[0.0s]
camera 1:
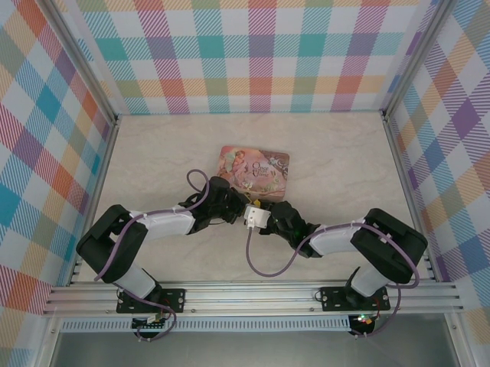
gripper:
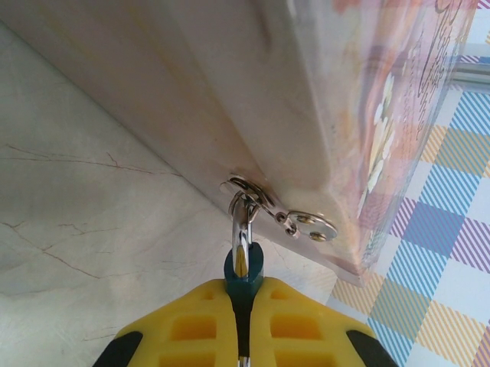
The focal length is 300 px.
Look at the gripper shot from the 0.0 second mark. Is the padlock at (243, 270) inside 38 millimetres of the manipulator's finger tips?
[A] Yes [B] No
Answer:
[A]
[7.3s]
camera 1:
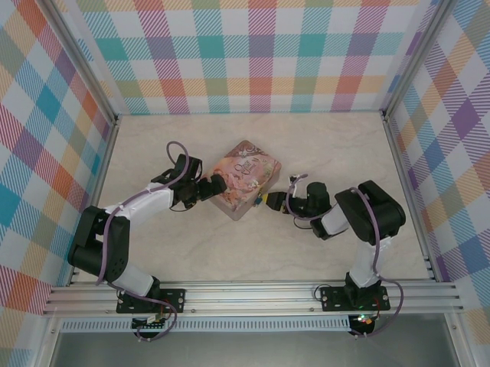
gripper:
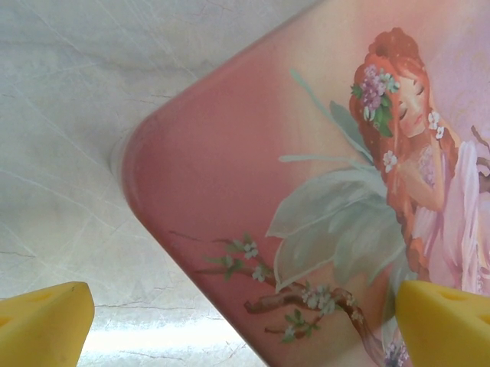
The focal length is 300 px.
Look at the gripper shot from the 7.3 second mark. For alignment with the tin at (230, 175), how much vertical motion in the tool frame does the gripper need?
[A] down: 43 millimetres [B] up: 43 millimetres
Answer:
[B]
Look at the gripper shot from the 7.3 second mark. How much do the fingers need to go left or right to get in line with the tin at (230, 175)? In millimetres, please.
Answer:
Left: 3 millimetres
